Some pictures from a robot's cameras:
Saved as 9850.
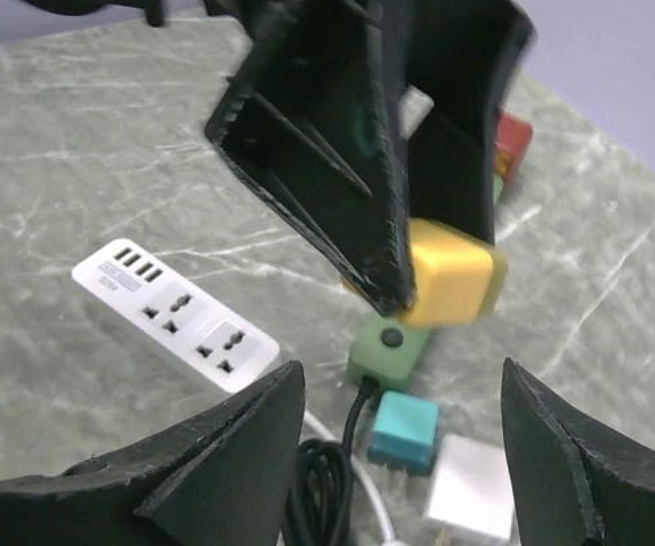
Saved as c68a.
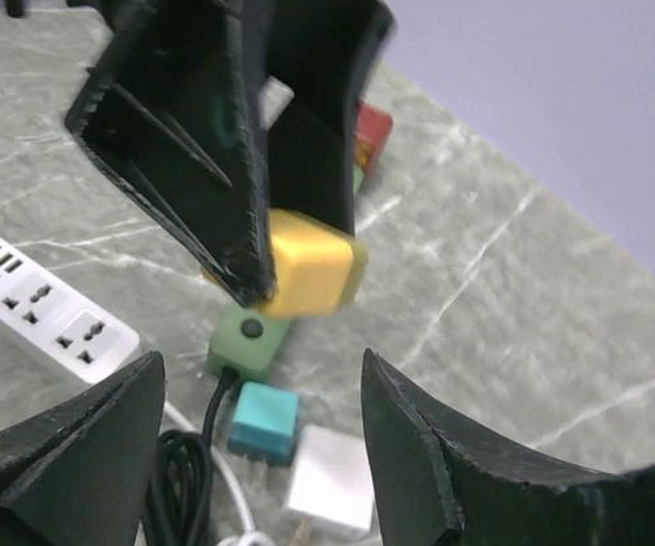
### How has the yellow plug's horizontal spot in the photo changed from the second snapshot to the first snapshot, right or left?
Right.

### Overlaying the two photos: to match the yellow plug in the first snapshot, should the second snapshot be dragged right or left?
Right.

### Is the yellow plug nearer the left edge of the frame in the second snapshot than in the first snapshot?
Yes.

